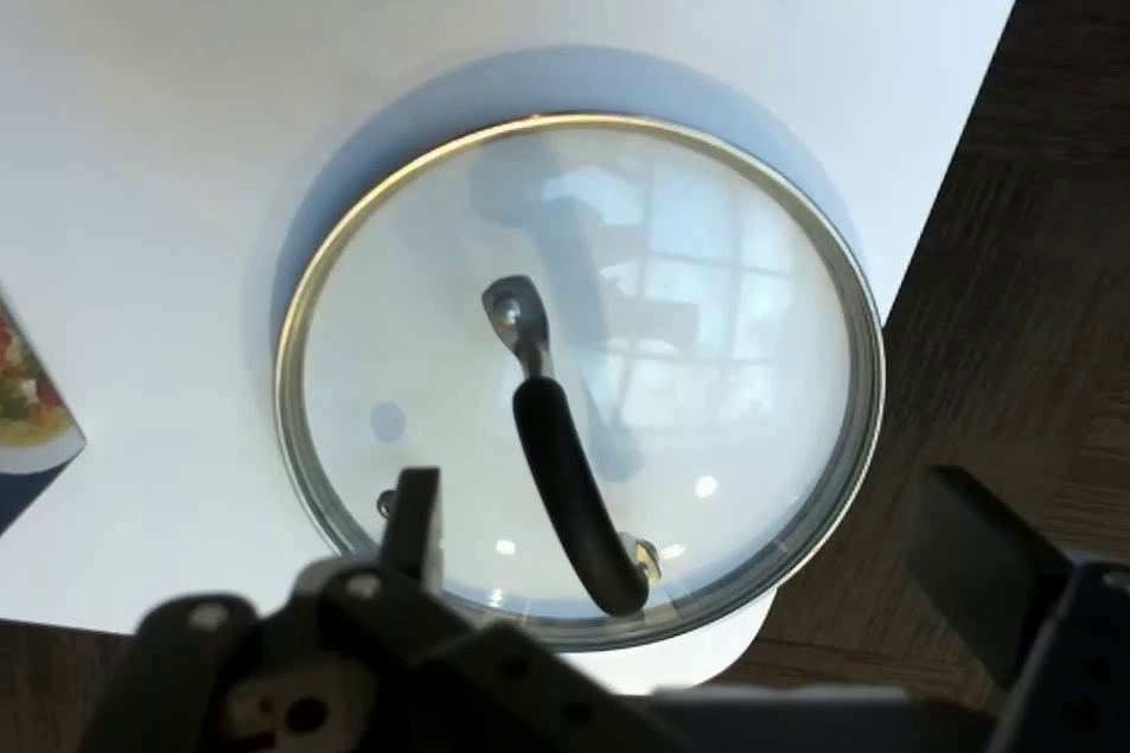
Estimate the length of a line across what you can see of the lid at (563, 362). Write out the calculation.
Actual size ≈ 15.9 cm
Endpoints: (322, 246), (849, 499)
Size in the image = √((849 − 322)² + (499 − 246)²) = 585 px
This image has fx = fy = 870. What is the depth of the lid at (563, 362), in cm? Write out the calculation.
Distance from the camera = focal length × actual size ÷ size in the image = 870 × 15.9 ÷ 585 = 23.6 cm
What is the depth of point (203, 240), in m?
0.22
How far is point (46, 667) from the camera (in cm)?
110.8
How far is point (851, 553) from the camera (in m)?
1.01
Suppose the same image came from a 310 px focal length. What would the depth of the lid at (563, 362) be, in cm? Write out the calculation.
Distance from the camera = focal length × actual size ÷ size in the image = 310 × 15.9 ÷ 585 = 8.4 cm
